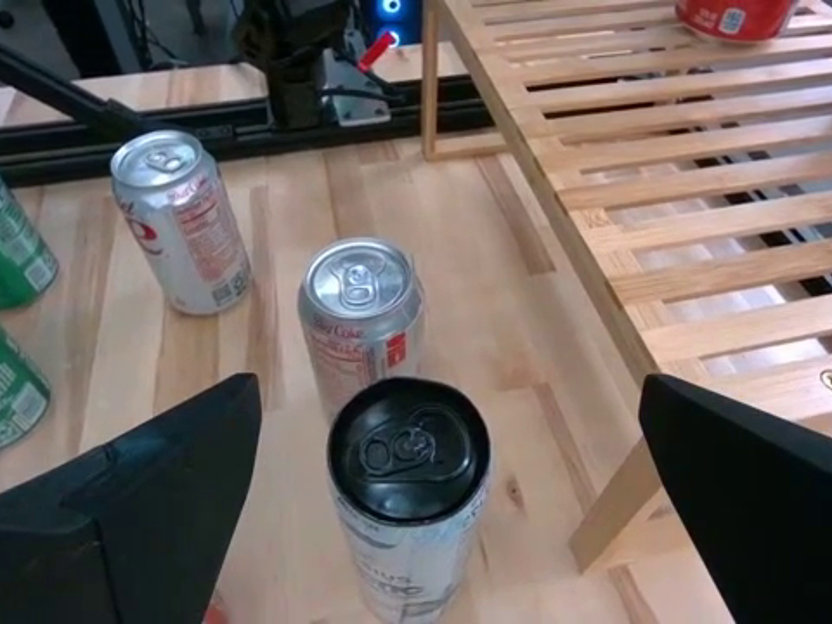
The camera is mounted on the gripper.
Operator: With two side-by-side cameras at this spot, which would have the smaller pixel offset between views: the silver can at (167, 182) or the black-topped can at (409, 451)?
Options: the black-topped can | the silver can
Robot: the silver can
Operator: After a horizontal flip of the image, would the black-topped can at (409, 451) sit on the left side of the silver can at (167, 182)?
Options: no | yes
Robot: yes
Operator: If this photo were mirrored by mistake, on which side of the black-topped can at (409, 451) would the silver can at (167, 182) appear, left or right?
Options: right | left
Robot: right
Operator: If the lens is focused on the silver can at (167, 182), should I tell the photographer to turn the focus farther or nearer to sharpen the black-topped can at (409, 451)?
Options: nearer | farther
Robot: nearer
